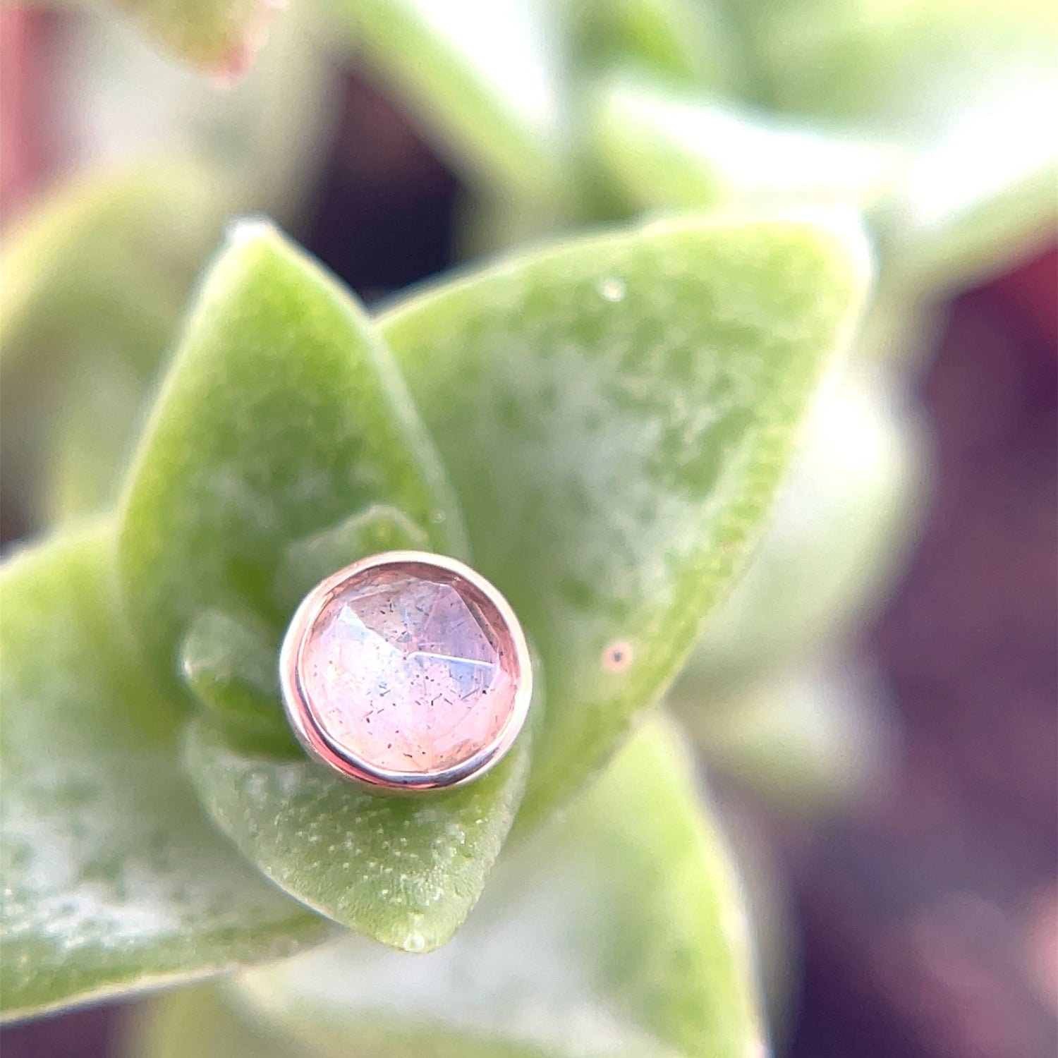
Set the gripper width for the speckled leaf at (625,437): how wide is it?

Something like 0.009 metres.

